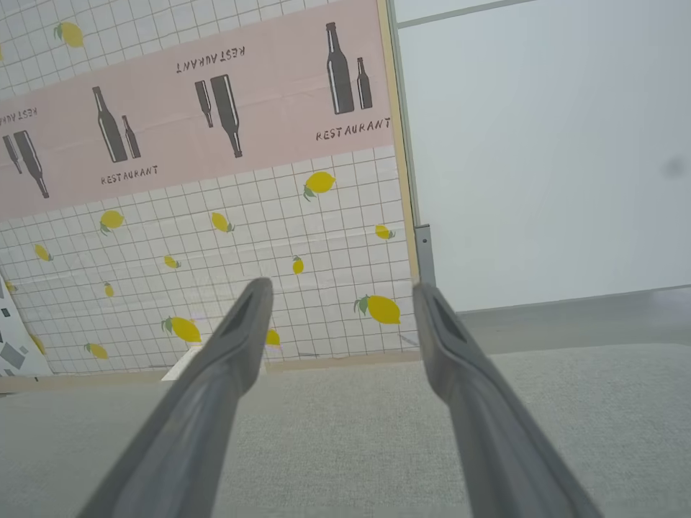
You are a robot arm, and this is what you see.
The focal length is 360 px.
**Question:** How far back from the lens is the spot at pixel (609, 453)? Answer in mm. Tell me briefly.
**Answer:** Close to 275 millimeters.

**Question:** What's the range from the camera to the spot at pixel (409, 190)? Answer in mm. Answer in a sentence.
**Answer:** I'd estimate 837 millimeters.

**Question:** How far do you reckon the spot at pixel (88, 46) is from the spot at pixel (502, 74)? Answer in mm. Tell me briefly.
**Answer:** approx 1009 millimeters

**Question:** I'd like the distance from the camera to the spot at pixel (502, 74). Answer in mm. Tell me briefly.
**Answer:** 882 millimeters or so.

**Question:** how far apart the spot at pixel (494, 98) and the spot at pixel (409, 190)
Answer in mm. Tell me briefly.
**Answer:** roughly 335 millimeters

